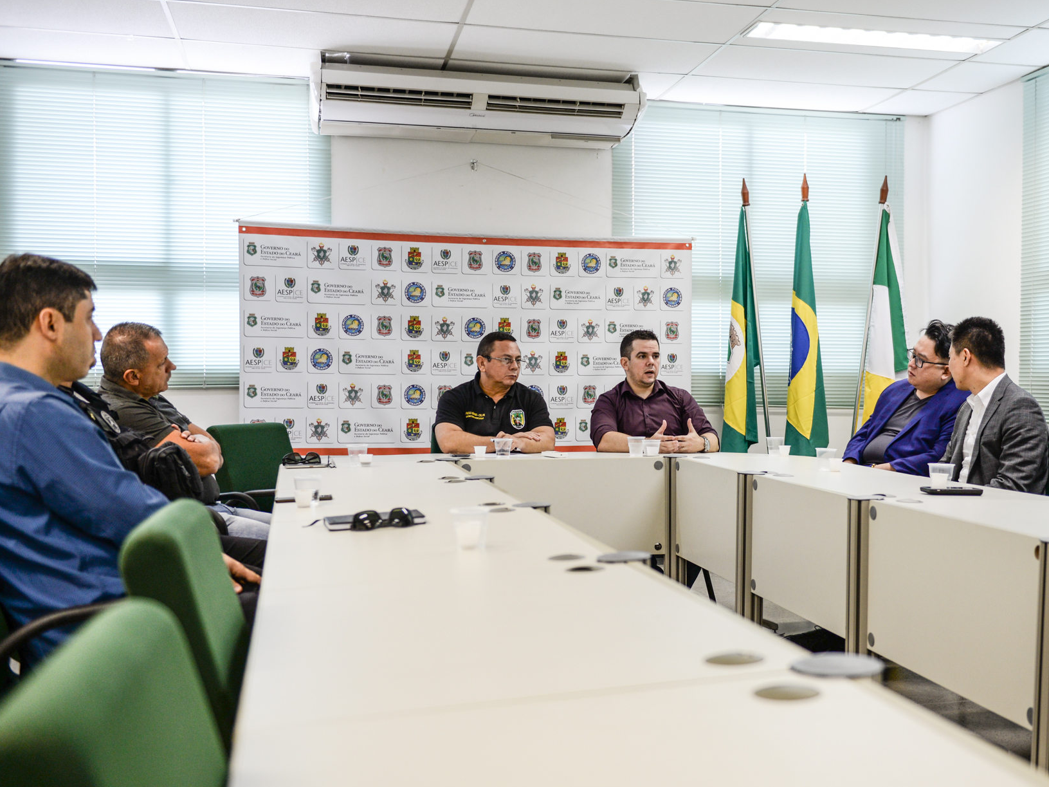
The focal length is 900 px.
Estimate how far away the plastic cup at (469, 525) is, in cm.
181.2
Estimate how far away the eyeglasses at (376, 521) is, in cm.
213.5
